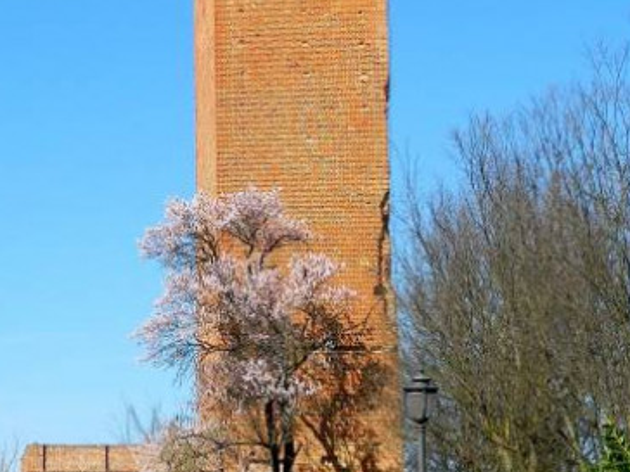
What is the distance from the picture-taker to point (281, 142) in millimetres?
44915

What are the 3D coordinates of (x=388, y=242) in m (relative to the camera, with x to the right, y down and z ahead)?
(1.99, 0.19, 45.28)

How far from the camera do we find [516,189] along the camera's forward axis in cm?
3027

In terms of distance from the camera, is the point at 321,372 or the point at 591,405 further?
the point at 321,372

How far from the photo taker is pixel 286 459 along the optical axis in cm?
4332

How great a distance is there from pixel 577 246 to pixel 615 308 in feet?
4.33

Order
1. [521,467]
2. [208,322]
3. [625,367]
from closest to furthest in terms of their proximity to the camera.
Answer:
1. [625,367]
2. [521,467]
3. [208,322]

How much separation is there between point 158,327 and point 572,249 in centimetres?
1850

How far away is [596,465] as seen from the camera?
1162cm

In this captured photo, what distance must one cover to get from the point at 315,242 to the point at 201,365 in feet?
15.0

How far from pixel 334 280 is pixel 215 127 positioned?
5.25 meters

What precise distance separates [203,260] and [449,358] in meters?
13.2

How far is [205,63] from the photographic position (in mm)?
46816

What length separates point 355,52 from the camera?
45227 mm

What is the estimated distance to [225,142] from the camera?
44.6 m

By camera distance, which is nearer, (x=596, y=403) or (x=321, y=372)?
(x=596, y=403)

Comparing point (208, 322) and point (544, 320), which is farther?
point (208, 322)

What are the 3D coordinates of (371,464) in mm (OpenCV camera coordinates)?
(1484, 6043, 43970)

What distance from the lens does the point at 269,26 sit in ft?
148

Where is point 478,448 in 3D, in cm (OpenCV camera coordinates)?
(326, 426, 3341)

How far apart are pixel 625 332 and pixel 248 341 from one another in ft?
59.9

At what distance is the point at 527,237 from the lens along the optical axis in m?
29.2

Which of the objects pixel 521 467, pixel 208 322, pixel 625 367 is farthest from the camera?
pixel 208 322
